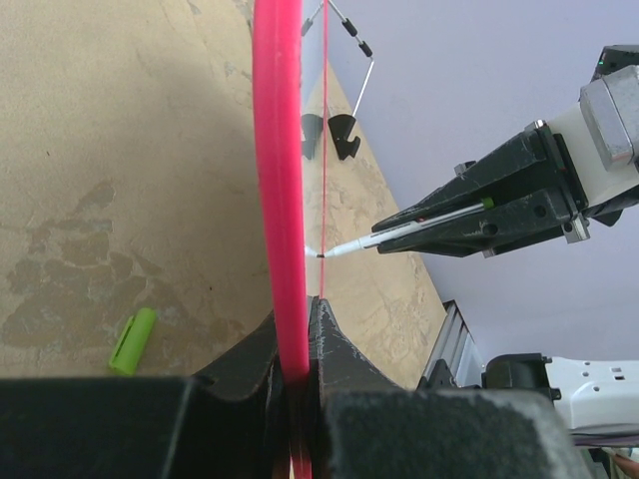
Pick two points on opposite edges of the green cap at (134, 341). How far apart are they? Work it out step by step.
True size ≈ 1.5 cm
Opposite edges: (121, 336), (145, 345)
Apparent size = sqrt((145 - 121)^2 + (345 - 336)^2) = 26 px
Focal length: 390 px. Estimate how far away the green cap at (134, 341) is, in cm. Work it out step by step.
Distance = focal length * true size / apparent size = 390 * 1.5 / 26 = 22.5 cm
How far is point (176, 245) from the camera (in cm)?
28.5
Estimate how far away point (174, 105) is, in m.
0.338
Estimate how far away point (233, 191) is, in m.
0.360
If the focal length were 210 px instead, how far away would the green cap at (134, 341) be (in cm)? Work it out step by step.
Distance = focal length * true size / apparent size = 210 * 1.5 / 26 = 12.1 cm
